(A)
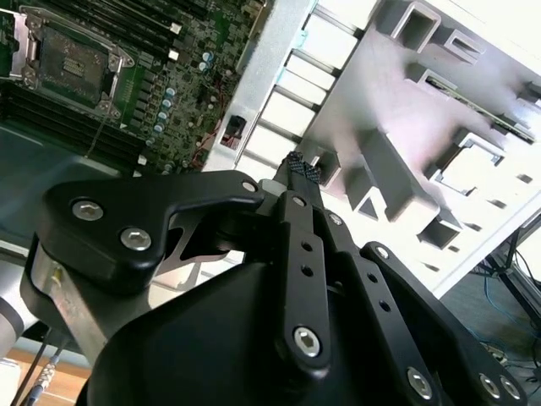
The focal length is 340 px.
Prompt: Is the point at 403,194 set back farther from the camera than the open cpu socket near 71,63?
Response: No.

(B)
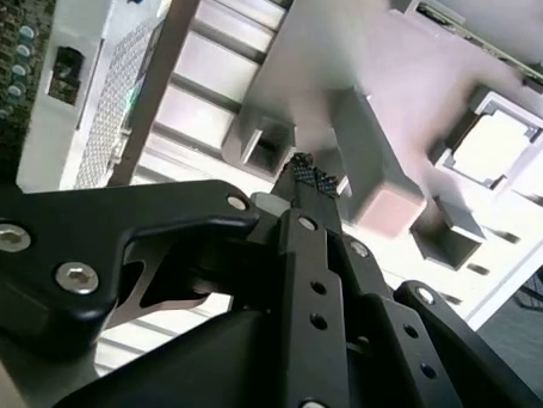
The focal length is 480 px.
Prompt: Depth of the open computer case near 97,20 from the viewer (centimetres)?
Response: 15.6

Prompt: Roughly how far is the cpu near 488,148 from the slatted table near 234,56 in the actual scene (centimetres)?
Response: 19.2

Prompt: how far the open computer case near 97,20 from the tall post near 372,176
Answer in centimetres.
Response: 13.7

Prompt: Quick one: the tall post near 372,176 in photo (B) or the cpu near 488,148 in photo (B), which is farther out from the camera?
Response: cpu

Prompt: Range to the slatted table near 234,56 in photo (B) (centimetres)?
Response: 32.9

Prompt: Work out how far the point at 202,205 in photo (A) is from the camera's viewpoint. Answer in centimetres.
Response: 9.5

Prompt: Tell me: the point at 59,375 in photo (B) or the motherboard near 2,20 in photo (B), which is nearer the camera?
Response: point at 59,375 in photo (B)

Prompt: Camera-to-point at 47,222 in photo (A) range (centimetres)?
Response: 7.0

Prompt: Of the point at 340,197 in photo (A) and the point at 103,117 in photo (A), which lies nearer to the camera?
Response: point at 103,117 in photo (A)

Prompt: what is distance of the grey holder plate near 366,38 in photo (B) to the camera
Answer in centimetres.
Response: 31.9

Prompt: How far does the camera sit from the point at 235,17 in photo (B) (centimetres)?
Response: 31.6

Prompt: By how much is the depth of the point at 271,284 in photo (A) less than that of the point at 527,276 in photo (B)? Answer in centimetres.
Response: 34.9

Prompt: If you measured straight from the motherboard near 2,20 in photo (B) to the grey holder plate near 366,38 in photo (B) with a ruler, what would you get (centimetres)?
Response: 23.3

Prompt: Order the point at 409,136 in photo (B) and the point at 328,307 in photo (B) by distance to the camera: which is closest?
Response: point at 328,307 in photo (B)

